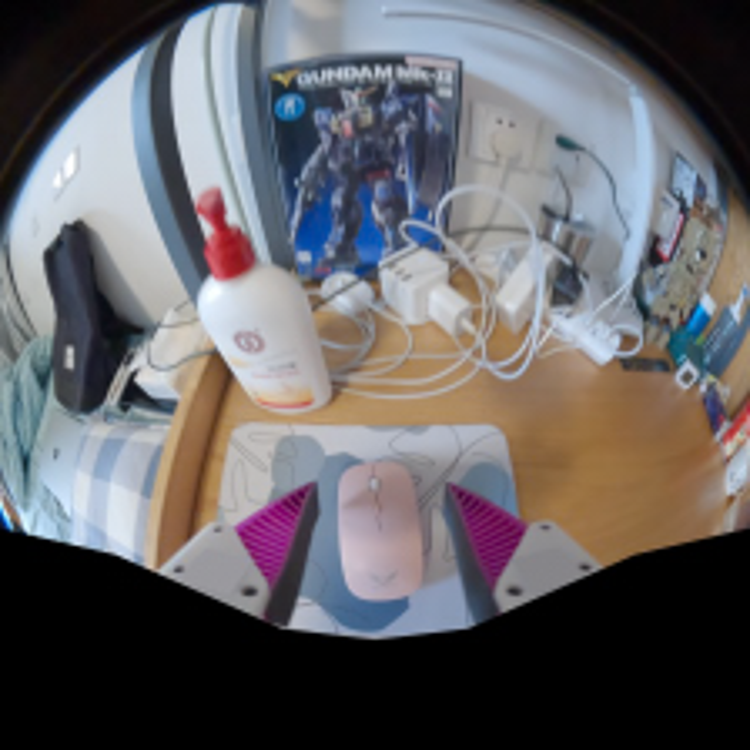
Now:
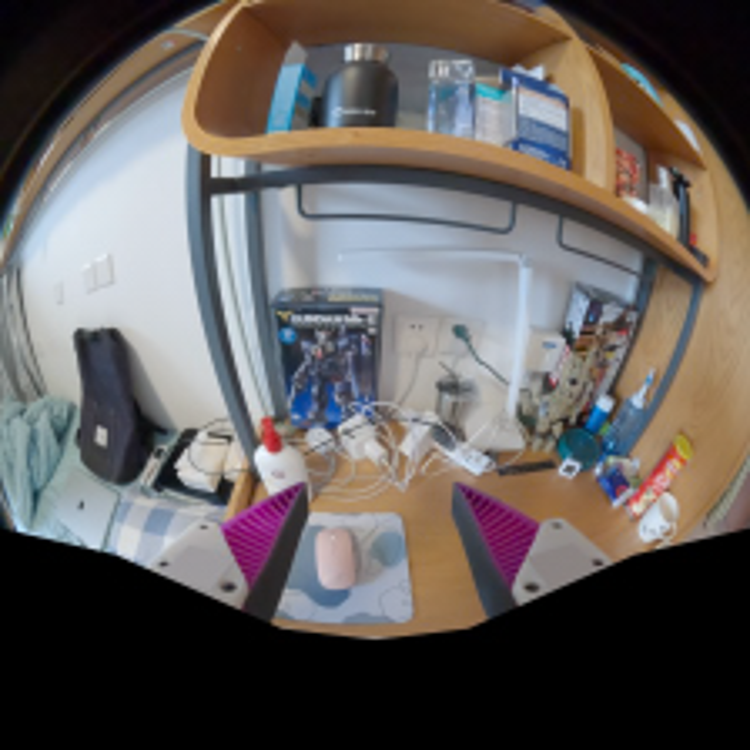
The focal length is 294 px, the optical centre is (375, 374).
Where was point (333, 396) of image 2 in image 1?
[370, 211]
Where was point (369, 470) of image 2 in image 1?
[439, 343]
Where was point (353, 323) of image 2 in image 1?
[410, 77]
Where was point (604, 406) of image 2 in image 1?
[707, 307]
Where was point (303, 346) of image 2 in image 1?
[317, 119]
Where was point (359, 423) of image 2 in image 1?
[419, 253]
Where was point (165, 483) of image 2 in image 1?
[132, 398]
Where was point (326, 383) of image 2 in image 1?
[358, 185]
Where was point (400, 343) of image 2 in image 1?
[480, 141]
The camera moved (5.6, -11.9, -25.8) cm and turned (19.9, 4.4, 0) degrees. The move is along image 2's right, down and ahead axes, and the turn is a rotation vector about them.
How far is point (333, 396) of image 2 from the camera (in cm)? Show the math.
Same point in image 1: (370, 211)
Lens distortion: too large to triangulate
Depth by eye ≈ 59.7 cm
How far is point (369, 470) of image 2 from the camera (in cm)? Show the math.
Same point in image 1: (439, 343)
Lens distortion: small
With the camera's turn undone = (439, 343) rotated by (-19.9, -4.4, 0) degrees = (417, 446)
Parallax in x = 417 − 369 = 48 px
Pixels from centre = 417 − 375 = 42 px
Depth = (focal length × move right − pixels from centre × move ahead) ÷ parallax = (294 × 5.6 − 42 × (-25.8)) ÷ 48 = (1646.4 − (-1083.6)) ÷ 48 = 2730 ÷ 48 = 56.9 cm
